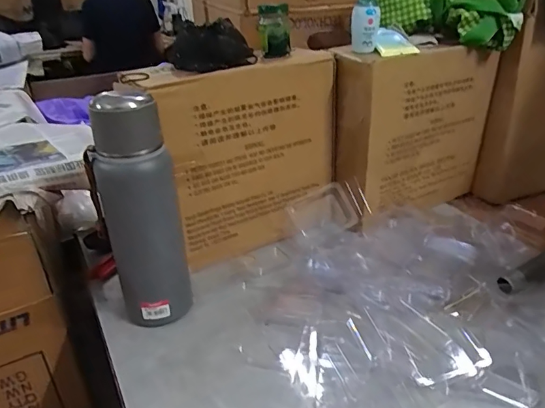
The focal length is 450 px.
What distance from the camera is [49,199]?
0.582 m

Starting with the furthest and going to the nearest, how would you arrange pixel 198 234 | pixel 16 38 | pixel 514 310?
pixel 16 38 → pixel 198 234 → pixel 514 310

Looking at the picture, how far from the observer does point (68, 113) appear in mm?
1169

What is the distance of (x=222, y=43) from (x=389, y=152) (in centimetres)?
29.7

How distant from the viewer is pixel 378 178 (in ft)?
2.311

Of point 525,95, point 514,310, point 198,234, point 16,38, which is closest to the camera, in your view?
point 514,310

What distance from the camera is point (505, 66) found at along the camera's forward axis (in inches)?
28.83

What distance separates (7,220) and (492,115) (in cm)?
76.7

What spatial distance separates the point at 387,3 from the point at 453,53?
0.454 feet

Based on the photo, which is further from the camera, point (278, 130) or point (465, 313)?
point (278, 130)

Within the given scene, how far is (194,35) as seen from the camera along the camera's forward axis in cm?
56.4

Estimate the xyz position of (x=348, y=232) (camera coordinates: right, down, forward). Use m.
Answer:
(0.116, 0.044, 0.687)

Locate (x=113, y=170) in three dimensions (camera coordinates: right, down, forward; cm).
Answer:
(-16.4, -3.5, 46.7)

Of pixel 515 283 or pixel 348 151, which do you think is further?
pixel 348 151

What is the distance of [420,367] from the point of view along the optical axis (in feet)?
1.552

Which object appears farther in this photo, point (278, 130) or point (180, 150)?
point (278, 130)

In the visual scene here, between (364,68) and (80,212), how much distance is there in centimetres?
52.0

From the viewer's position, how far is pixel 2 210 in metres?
0.554

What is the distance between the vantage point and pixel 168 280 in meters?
0.554

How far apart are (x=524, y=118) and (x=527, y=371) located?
0.466 m

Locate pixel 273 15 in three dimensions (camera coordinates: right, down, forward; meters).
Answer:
(0.002, -0.261, 0.625)

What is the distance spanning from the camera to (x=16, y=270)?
614 mm

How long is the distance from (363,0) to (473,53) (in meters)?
0.210
